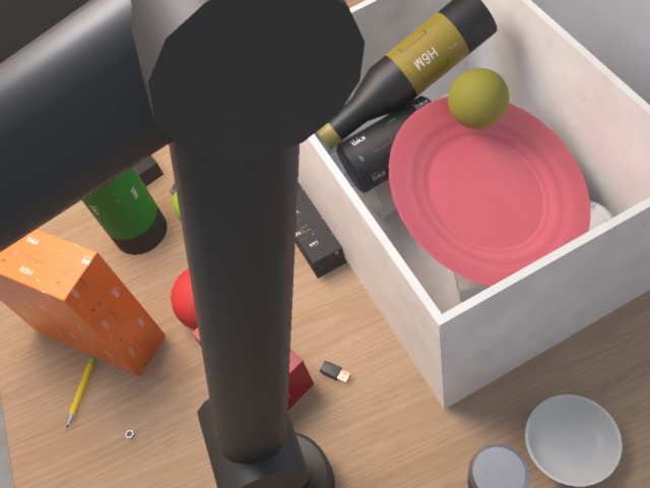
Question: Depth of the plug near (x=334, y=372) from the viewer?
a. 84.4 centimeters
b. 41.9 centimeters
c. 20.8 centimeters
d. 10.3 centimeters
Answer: a

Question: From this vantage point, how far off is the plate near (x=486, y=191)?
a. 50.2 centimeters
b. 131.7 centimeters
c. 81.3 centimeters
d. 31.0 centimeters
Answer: c

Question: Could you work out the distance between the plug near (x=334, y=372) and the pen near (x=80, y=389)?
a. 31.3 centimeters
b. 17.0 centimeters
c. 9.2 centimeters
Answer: a

